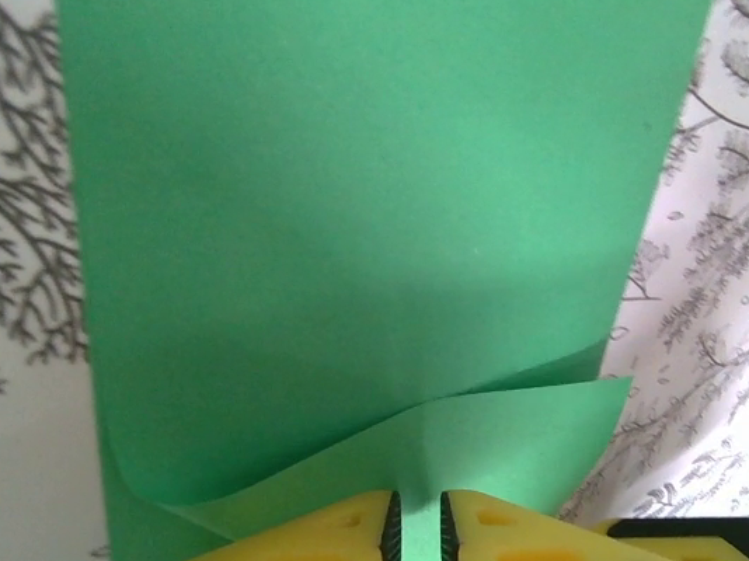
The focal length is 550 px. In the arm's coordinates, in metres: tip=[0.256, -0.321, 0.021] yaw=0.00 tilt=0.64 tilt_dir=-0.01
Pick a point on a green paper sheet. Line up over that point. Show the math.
Green paper sheet: pixel (363, 192)
Spot straight below the gripper: (408, 501)
Gap right in the picture ≈ -0.005 m
Gap up in the picture ≈ 0.055 m
Picture right, in the arm's axes = (cos(yaw), sin(yaw)) = (cos(0.00), sin(0.00)) = (1.000, 0.000)
Picture up, in the arm's axes = (-sin(yaw), cos(yaw)) = (0.000, 1.000)
Move = gap right × picture right + gap up × picture up = -0.005 × (1.000, 0.000) + 0.055 × (0.000, 1.000) = (-0.005, 0.055) m
New position = tip + move = (0.256, -0.321) + (-0.005, 0.055) = (0.251, -0.266) m
Length of the move = √((-0.005)² + 0.055²) = 0.055 m
Lined up before moving (within 0.02 m)? 0.055 ≥ 0.02, so no
